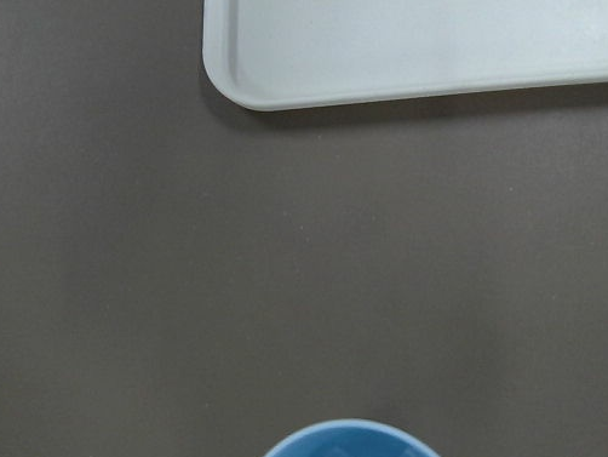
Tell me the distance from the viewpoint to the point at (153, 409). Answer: It's roughly 277 mm from the lens.
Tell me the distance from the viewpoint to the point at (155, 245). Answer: It's roughly 297 mm from the lens.
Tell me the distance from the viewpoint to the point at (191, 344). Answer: It's roughly 281 mm from the lens.
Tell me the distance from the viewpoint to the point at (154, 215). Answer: It's roughly 301 mm from the lens.
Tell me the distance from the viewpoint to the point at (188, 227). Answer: It's roughly 296 mm from the lens.
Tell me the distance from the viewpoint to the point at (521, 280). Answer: It's roughly 261 mm from the lens.
